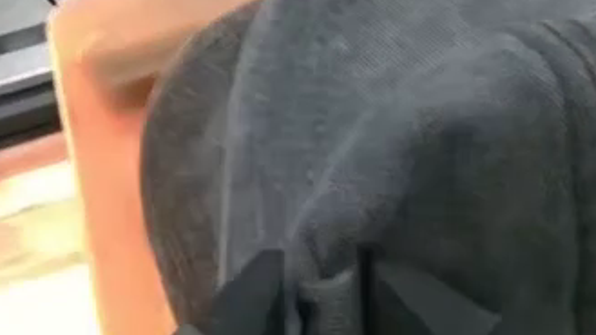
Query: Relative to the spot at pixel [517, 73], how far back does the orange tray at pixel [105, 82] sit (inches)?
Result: Depth difference is 5.0 inches.
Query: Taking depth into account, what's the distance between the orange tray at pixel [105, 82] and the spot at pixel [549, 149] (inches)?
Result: My estimate is 6.9 inches.
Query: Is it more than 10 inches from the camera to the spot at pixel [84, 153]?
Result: Nope.
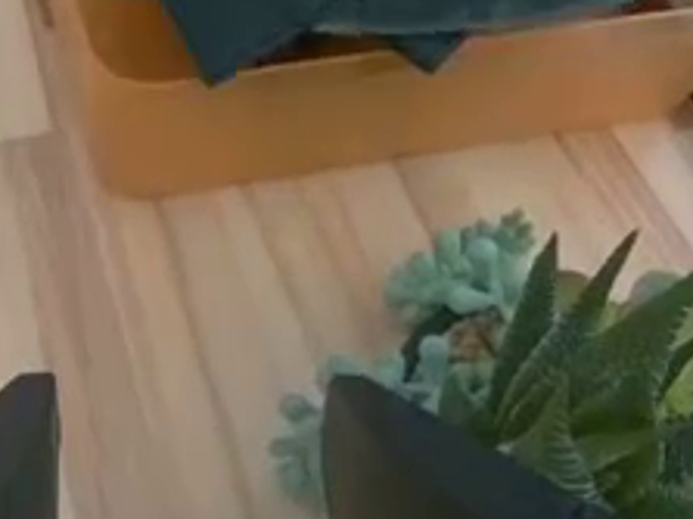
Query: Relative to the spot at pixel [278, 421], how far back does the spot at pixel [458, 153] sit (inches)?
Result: Depth difference is 3.1 inches.
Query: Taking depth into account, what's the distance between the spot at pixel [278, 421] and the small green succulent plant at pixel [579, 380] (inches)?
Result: My estimate is 4.7 inches.
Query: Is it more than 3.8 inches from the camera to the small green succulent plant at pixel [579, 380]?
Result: Yep.
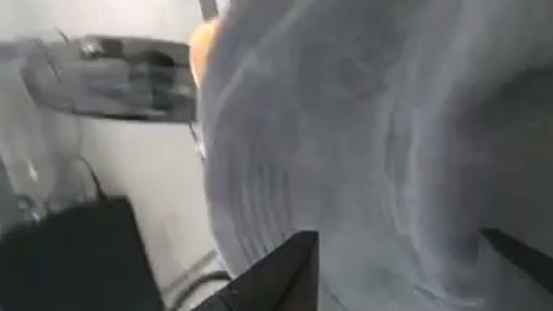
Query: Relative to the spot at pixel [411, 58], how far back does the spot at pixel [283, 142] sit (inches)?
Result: Depth difference is 1.5 inches.
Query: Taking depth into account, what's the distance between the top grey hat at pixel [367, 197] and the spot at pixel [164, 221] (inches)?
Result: My estimate is 77.4 inches.
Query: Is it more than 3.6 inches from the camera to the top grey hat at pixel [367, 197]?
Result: Yep.
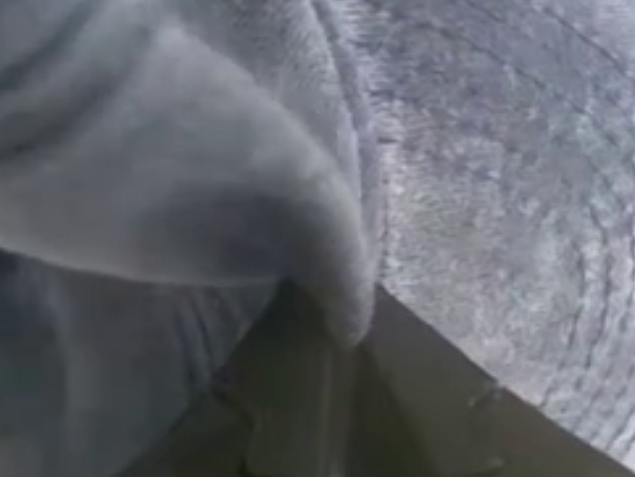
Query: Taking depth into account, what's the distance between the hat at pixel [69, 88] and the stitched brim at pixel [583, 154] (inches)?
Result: My estimate is 2.8 inches.
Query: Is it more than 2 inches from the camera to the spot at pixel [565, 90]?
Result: Yep.
